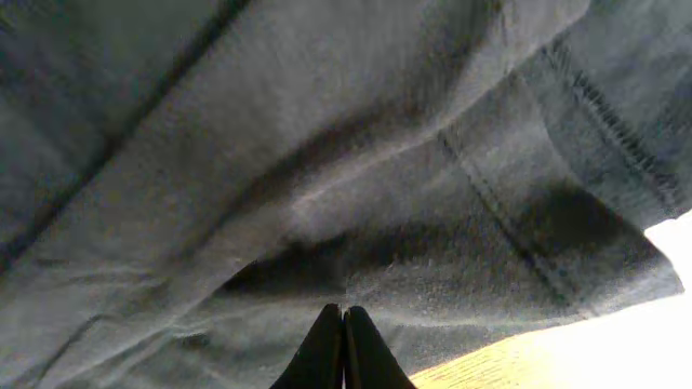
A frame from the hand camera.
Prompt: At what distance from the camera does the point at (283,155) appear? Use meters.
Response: 0.104 m.

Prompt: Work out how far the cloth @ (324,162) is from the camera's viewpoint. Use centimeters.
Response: 10.2 cm.

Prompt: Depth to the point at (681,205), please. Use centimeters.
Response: 9.7 cm.

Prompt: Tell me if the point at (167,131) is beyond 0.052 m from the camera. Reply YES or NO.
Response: YES.

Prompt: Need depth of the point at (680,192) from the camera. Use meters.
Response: 0.095 m.

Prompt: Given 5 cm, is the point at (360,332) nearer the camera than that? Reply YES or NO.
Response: NO.

